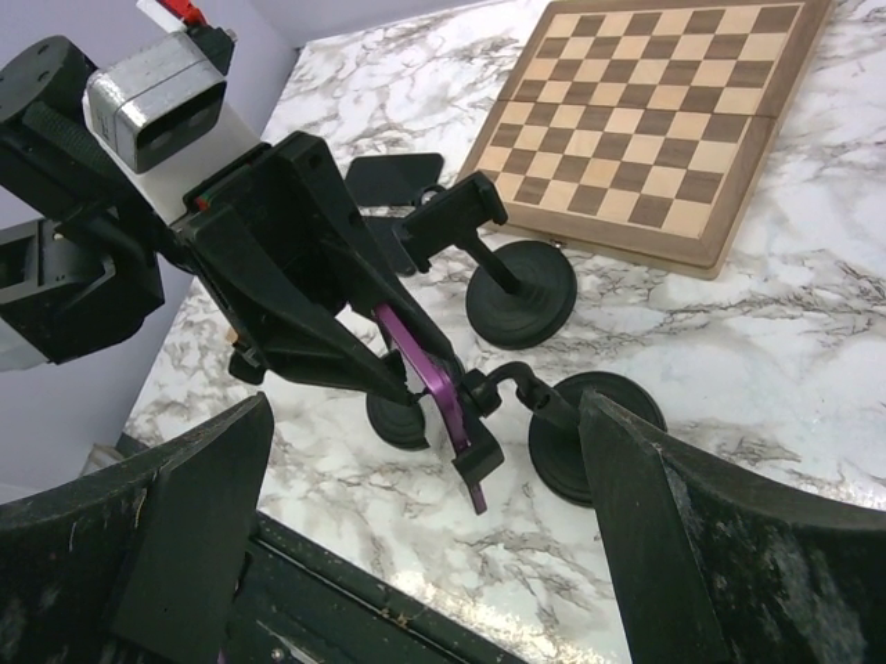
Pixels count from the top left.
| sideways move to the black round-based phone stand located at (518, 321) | Right: 75 millimetres |
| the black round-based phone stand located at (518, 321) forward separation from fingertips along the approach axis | 255 millimetres |
